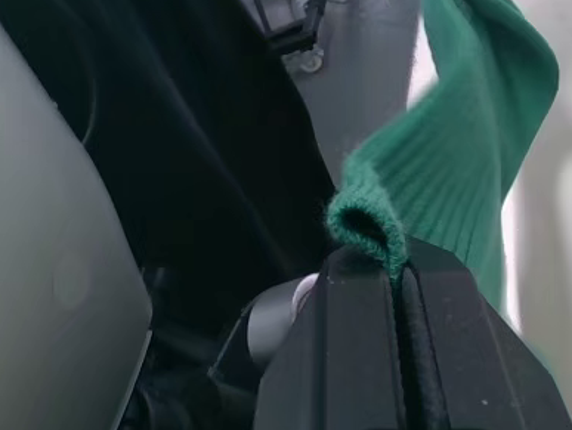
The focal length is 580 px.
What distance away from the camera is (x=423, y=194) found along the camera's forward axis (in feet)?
0.356

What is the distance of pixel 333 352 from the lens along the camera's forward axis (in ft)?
0.209

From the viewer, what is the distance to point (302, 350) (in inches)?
2.61

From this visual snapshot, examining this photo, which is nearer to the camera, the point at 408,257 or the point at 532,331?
the point at 408,257

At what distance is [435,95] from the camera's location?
0.397 feet

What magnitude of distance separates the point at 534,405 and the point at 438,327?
0.013 meters

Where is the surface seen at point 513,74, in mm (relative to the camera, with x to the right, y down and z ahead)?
(74, -45, 181)

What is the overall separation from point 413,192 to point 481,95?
0.056 meters

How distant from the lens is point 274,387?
0.064m

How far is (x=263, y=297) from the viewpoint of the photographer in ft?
1.396

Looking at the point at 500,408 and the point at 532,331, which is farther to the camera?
the point at 532,331

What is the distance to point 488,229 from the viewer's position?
0.140 meters

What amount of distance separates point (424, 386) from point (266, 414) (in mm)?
17

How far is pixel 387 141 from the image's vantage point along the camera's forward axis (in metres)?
0.104

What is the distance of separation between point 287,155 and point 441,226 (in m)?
0.719

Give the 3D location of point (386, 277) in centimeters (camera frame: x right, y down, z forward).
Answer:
(1.3, 0.8, 7.4)

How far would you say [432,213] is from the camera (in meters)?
0.110

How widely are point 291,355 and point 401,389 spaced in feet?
0.043

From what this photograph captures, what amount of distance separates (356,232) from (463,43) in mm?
91

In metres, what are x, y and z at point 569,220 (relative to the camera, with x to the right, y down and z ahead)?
(0.102, 0.002, 0.200)
